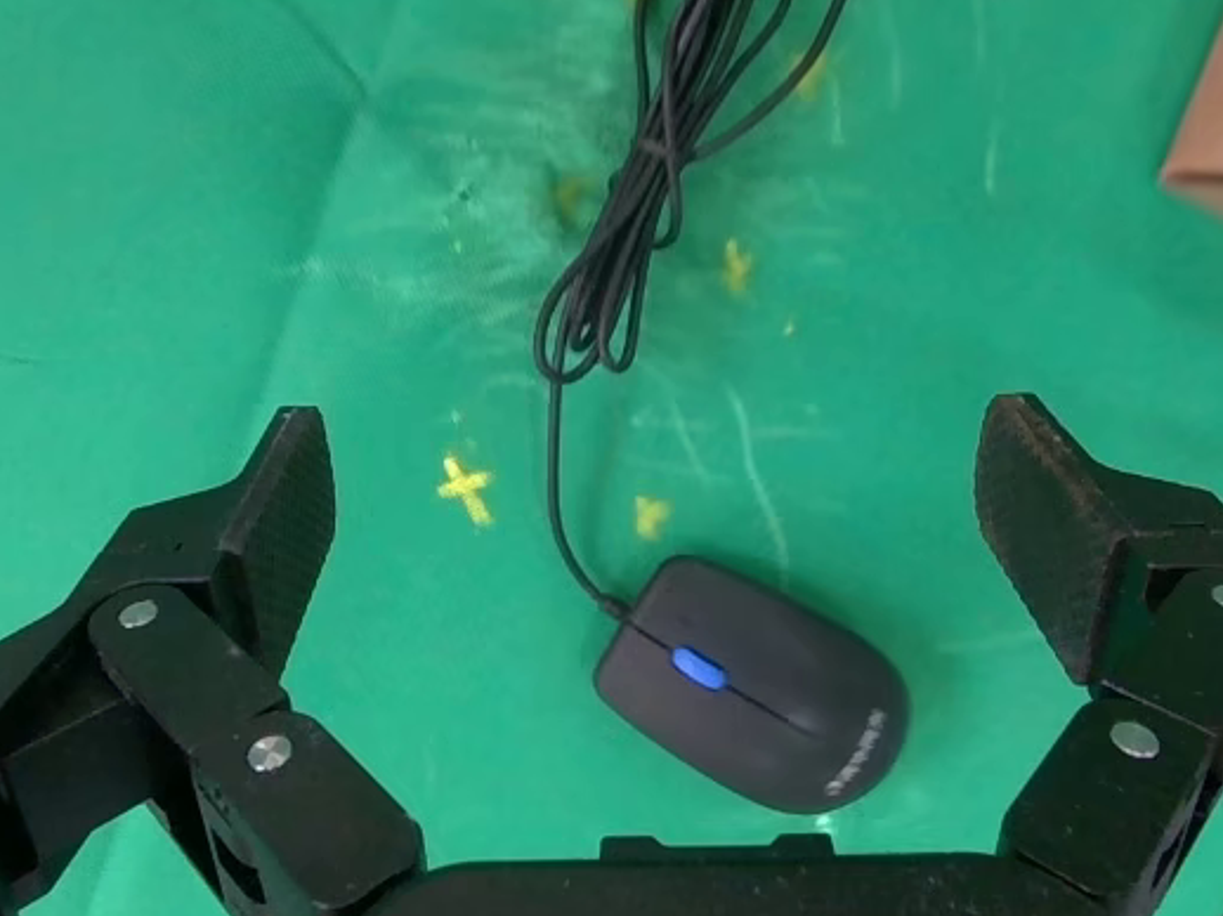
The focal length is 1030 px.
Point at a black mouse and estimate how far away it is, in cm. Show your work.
Position in the image: (751, 681)
Edges: (708, 778), (801, 606)
Size in pixels = sqrt((801 - 708)^2 + (778 - 606)^2) = 196 px
Actual size ≈ 5.7 cm
Distance = focal length * actual size / size in pixels = 1030 * 5.7 / 196 = 30.0 cm
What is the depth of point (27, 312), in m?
0.234
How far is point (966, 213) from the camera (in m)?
0.309
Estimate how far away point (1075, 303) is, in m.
0.331
